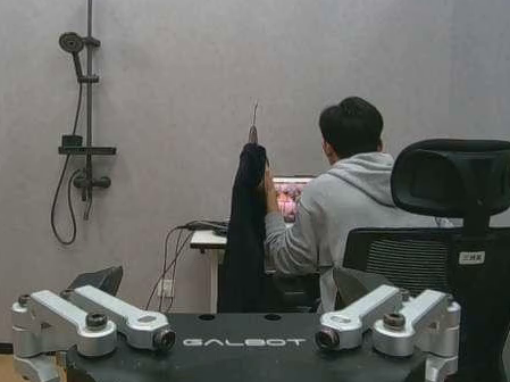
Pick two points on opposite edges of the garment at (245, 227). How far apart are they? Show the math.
True span ≈ 11.0 cm
Opposite edges: (229, 227), (264, 228)
Span in the image = sqrt((264 - 229)^2 + (228 - 227)^2) = 35 px
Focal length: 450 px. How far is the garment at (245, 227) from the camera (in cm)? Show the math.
Distance = focal length * true span / span in the image = 450 * 11.0 / 35 = 141.4 cm
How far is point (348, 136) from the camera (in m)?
1.35
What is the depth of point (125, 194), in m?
2.34
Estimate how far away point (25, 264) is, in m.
2.39
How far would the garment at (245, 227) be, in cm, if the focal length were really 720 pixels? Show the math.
Distance = focal length * true span / span in the image = 720 * 11.0 / 35 = 226.3 cm
